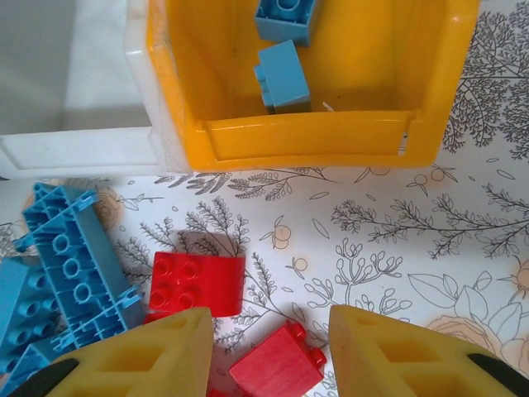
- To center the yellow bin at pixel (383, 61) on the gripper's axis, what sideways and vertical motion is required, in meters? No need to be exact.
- The alignment correction needed for the yellow bin at pixel (383, 61) in the gripper frame is 0.07 meters to the right and 0.06 meters up.
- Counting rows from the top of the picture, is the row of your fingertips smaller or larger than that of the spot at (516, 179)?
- The row number is larger for the fingertips.
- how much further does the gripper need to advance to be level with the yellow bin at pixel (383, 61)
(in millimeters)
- It's 131 millimeters.
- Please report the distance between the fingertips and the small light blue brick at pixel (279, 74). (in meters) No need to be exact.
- approx 0.12 meters
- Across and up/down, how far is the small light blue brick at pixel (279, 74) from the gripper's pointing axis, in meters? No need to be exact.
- It's 0.01 meters to the right and 0.06 meters up.
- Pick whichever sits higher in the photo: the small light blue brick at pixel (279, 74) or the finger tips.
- In the photo, the small light blue brick at pixel (279, 74) appears higher than the finger tips.
